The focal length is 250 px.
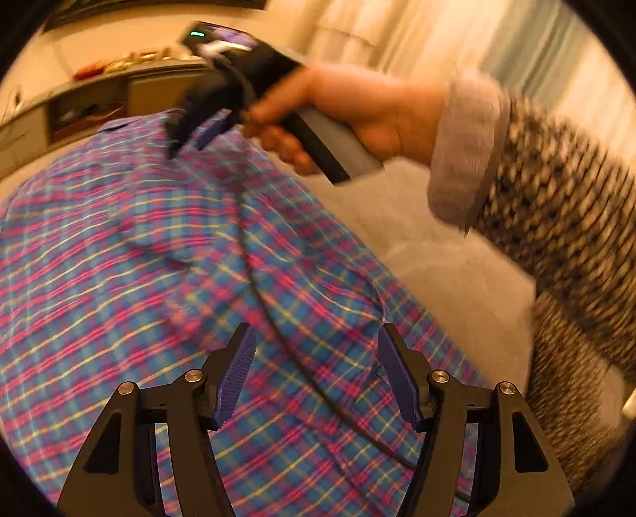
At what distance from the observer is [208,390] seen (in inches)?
2.58

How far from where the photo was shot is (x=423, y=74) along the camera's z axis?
126.8 centimetres

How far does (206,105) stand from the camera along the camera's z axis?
17.8 centimetres

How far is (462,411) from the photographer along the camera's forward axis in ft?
0.174

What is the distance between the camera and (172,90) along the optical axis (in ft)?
2.894

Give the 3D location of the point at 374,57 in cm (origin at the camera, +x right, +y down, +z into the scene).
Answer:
(47.0, -163.2, 139.7)

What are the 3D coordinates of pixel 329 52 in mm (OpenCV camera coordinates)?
(105, -1544, 1308)

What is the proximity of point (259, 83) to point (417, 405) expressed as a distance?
0.235 metres

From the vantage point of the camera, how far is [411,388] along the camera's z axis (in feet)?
0.232

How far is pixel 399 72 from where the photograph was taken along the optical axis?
4.520 ft

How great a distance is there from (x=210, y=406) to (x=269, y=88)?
21.5cm

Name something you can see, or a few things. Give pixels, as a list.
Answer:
- knitted sleeve (556, 199)

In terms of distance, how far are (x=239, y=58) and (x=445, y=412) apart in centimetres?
26.8

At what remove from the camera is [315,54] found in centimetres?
134.2
